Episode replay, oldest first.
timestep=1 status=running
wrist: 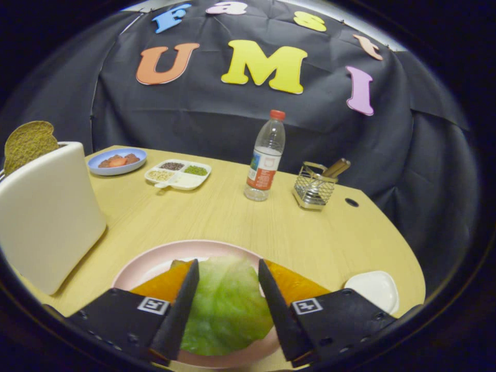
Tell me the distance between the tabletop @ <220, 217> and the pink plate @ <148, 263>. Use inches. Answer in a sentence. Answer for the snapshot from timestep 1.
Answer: They're about 6.9 inches apart.
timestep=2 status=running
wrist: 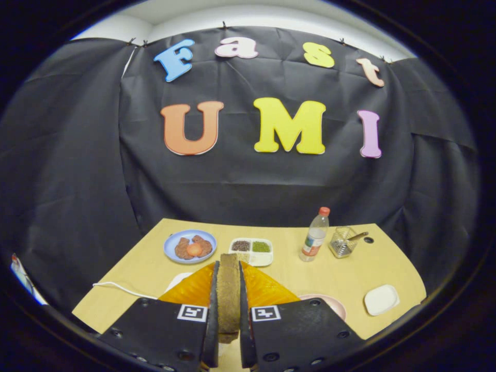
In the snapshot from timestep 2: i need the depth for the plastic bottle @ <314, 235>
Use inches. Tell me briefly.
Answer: 18.7 inches, roughly.
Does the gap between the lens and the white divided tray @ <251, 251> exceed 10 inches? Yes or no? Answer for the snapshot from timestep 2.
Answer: yes
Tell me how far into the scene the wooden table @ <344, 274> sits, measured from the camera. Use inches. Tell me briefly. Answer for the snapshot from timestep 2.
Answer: Close to 16.3 inches.
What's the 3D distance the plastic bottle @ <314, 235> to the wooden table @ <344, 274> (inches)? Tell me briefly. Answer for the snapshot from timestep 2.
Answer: Close to 8.4 inches.
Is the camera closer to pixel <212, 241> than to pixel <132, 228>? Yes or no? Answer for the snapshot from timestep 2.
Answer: yes
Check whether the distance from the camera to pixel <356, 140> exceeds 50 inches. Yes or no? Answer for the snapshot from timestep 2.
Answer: no
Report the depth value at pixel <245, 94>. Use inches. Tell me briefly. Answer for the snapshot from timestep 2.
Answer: About 27.7 inches.
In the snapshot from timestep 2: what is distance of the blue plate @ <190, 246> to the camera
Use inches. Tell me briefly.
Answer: About 21.1 inches from the camera.
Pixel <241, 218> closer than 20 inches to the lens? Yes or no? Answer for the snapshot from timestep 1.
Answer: yes
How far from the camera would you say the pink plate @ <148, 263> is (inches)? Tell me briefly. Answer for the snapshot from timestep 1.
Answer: Roughly 6.0 inches.
